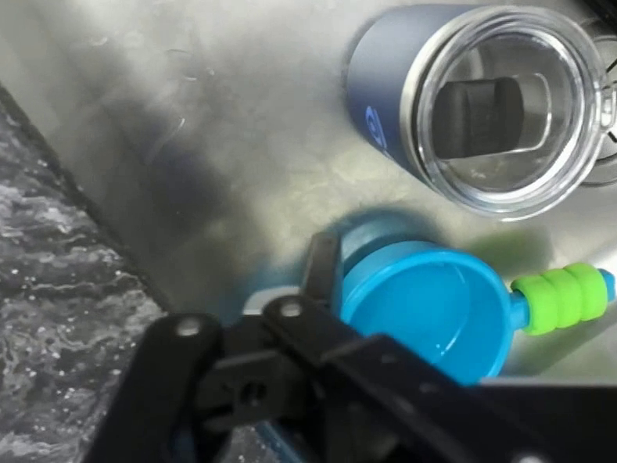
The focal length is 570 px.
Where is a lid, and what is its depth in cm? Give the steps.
Pixel: (510, 123)
Edges: (462, 204), (562, 16)
Size in pixels = √((562 - 462)² + (204 - 16)²) = 213 px
True size ≈ 9.0 cm
Depth = focal length · true size / size in pixels = 570 · 9.0 / 213 = 24.1 cm
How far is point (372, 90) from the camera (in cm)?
28.3
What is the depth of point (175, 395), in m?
0.089
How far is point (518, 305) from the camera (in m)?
0.354
